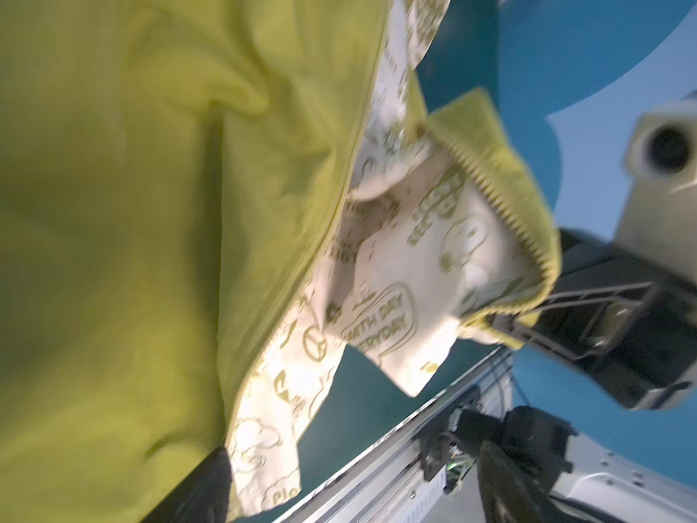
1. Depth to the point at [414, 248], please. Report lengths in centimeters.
18.4 centimeters
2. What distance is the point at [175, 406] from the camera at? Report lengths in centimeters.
17.0 centimeters
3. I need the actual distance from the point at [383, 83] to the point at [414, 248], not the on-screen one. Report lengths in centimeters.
15.8 centimeters
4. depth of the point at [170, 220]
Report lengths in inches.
6.8 inches
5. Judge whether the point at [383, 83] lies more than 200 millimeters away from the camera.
yes
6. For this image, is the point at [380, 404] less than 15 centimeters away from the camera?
no
